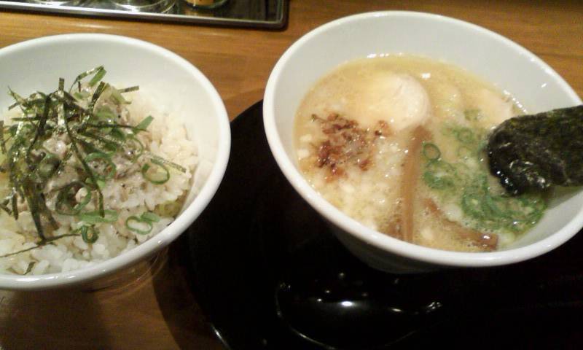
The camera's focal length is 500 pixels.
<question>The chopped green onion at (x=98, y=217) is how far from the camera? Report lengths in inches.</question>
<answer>10.4</answer>
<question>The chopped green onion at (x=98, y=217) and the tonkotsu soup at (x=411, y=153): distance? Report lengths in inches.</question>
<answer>7.5</answer>
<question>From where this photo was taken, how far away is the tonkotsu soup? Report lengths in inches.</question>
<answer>12.5</answer>
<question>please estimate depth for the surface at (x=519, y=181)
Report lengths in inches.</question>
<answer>11.5</answer>
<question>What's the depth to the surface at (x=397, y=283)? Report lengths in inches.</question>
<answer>12.3</answer>
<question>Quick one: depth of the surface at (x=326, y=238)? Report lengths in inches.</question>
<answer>13.0</answer>
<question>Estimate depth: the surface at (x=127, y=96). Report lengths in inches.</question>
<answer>12.6</answer>
